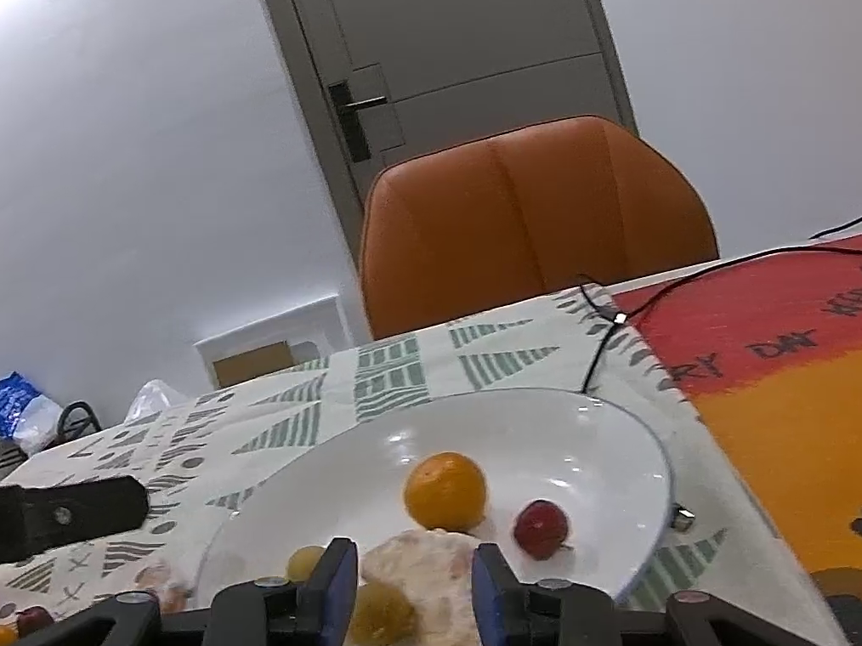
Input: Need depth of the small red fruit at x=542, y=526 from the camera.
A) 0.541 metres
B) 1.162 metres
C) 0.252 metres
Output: C)
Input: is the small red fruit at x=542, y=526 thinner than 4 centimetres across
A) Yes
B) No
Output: A)
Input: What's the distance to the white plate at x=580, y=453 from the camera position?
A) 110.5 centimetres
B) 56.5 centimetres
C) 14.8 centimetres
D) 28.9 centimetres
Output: D)
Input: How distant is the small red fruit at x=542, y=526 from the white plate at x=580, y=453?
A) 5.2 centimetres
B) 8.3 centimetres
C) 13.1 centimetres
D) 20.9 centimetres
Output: A)
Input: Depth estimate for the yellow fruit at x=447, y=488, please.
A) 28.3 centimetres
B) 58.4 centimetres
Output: A)
